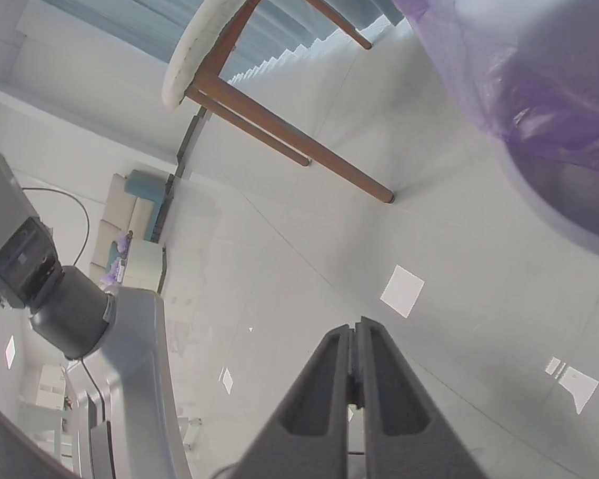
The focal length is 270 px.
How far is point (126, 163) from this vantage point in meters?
2.96

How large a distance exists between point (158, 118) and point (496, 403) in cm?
359.6

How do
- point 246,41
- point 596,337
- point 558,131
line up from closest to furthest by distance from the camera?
point 558,131, point 596,337, point 246,41

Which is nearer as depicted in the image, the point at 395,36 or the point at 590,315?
the point at 590,315

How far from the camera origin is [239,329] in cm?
98.4

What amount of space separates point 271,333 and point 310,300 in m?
0.20

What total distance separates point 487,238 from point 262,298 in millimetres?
687

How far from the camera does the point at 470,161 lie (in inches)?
15.35

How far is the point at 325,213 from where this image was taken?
2.323 ft

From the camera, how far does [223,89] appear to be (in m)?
0.34

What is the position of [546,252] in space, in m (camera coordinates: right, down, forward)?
(0.325, 0.032, 0.275)

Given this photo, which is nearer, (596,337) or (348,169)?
(596,337)

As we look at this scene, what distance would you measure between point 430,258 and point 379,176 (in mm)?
227

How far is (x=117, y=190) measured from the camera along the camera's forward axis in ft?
9.69

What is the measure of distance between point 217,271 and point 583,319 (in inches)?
51.01

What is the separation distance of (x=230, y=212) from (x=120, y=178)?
2.41 meters

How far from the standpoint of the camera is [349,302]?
571mm

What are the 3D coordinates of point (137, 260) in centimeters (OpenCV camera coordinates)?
(-142.7, 21.5, 231.8)

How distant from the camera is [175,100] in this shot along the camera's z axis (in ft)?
1.11

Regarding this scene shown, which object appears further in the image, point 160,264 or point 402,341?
point 160,264

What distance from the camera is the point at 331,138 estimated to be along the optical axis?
760mm

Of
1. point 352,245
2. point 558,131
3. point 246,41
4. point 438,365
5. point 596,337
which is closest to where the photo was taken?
point 558,131

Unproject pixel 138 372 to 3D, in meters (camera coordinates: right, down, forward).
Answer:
(-0.155, 0.128, 0.241)
